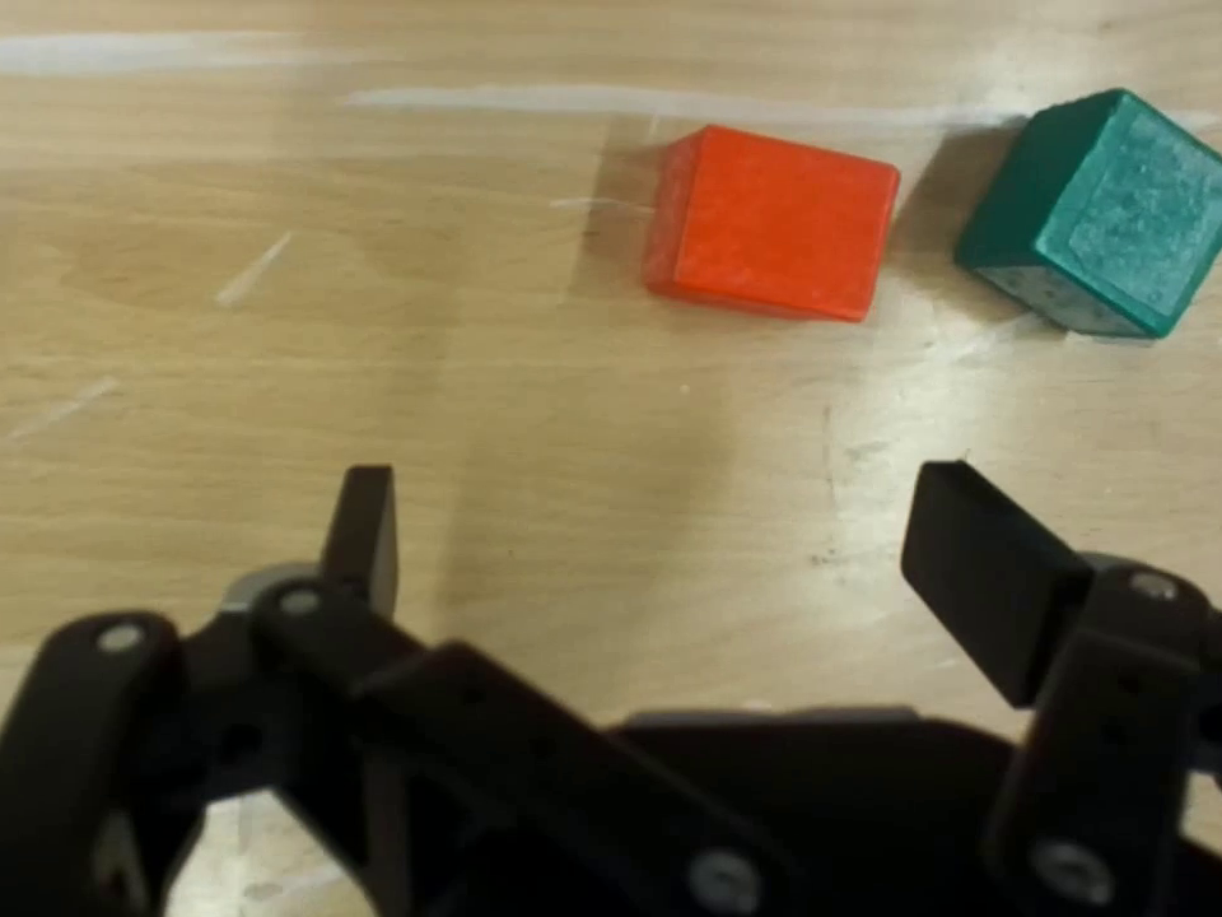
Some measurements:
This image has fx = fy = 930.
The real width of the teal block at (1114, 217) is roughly 4 centimetres.
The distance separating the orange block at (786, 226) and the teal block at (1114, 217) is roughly 6 centimetres.
